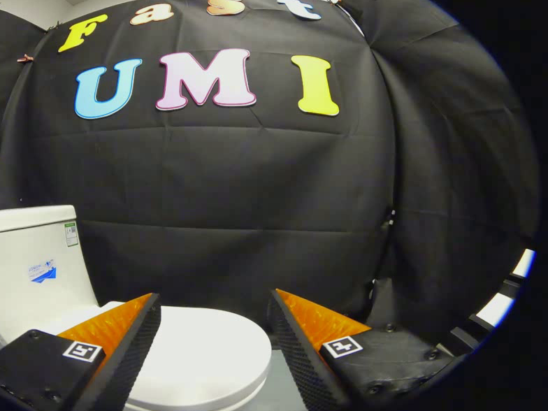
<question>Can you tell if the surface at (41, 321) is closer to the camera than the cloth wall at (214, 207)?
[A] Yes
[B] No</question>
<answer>A</answer>
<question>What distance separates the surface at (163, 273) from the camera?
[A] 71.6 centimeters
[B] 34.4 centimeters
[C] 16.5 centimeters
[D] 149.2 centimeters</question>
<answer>A</answer>
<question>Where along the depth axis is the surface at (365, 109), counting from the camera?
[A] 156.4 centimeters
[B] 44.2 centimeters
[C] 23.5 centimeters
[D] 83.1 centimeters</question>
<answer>D</answer>
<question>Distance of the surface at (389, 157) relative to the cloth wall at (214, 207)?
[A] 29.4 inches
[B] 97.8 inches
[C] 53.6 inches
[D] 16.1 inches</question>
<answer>A</answer>
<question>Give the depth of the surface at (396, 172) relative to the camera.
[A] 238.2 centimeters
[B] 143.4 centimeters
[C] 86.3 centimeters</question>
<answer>C</answer>
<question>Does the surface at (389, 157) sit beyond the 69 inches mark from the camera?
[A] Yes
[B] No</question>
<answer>B</answer>
